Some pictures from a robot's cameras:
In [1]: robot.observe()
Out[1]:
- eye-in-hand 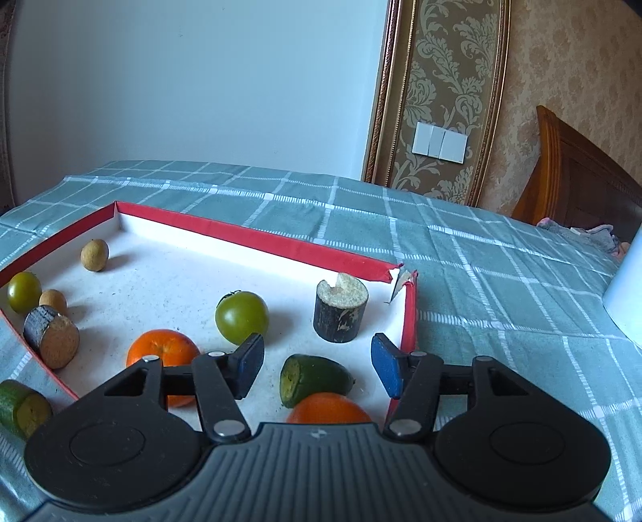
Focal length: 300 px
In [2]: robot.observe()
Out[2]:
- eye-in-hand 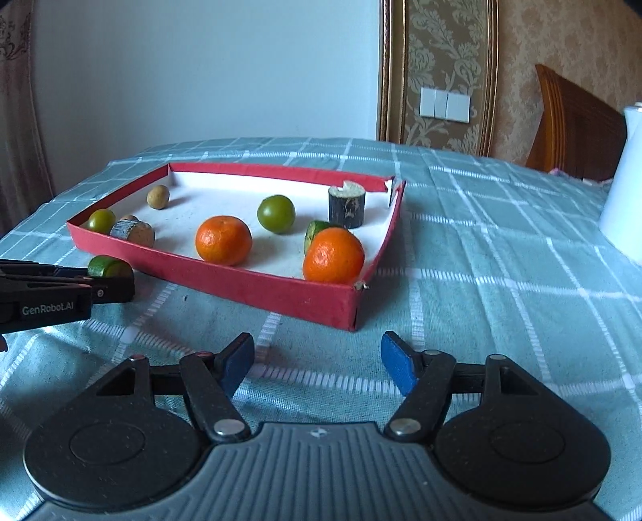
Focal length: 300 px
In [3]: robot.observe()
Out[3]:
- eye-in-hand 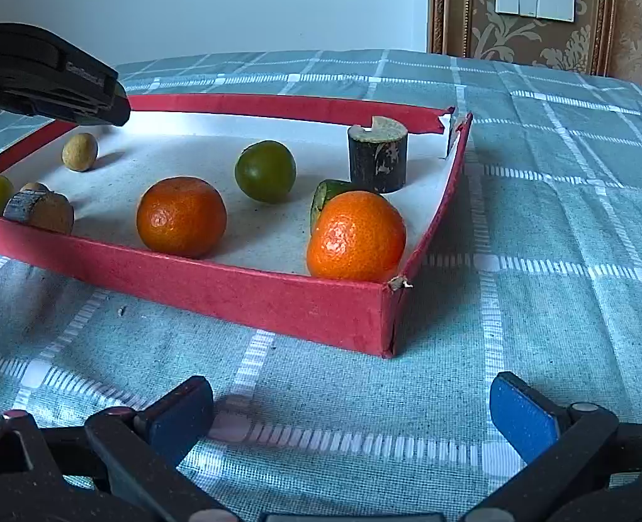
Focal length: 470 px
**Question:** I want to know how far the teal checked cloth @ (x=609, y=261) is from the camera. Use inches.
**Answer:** About 8.4 in from the camera.

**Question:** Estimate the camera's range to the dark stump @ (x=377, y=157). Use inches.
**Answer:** Somewhere near 10.1 in.

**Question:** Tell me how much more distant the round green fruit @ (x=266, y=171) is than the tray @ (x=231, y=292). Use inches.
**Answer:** 3.1 in, approximately.

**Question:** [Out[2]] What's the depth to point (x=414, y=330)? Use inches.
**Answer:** Looks like 7.0 in.

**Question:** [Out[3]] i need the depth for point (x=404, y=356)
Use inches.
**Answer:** Roughly 6.8 in.

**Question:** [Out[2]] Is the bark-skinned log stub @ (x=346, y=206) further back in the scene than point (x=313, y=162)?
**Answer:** No.

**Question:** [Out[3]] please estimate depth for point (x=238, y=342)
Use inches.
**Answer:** I'd estimate 7.2 in.

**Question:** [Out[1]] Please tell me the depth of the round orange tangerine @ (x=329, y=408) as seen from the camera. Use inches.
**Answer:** About 4.5 in.

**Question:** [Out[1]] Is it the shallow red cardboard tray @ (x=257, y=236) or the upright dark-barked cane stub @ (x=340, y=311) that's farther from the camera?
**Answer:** Farther: the shallow red cardboard tray

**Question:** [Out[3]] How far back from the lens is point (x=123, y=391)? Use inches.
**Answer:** 6.5 in.

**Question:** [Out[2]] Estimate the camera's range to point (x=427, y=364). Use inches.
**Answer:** It's 3.4 in away.

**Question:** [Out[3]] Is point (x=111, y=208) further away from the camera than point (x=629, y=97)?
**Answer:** No.

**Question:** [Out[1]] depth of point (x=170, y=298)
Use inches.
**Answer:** Approximately 8.4 in.

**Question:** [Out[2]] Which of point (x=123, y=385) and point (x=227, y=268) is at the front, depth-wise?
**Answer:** The nearer one is point (x=123, y=385).

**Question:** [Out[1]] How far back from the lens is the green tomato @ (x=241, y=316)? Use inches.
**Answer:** It's roughly 6.9 in from the lens.

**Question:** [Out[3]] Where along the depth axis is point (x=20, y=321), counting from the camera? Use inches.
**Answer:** It's 7.7 in away.

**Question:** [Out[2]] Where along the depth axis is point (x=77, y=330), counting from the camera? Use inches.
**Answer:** The depth is 6.5 in.

